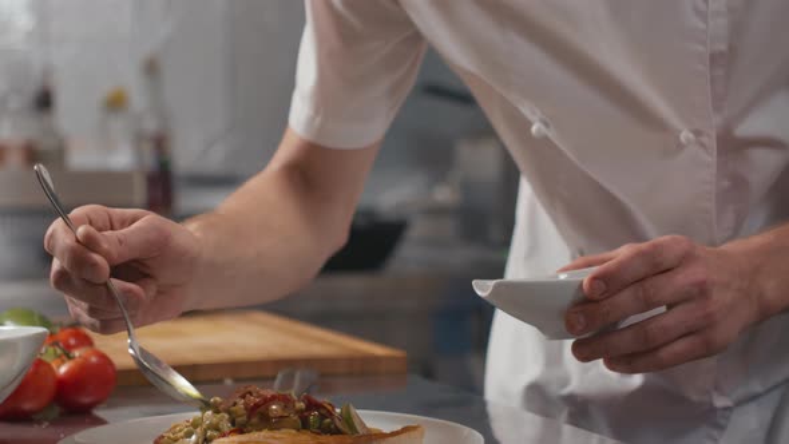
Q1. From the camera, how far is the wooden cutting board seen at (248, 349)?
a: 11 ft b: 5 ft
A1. b

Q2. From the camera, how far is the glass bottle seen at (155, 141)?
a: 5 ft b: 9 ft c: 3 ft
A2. b

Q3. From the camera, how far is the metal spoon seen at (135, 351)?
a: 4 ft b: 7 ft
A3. a

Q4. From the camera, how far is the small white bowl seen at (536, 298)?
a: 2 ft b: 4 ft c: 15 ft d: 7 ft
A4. b

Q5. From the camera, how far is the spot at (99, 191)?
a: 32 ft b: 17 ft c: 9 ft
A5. c

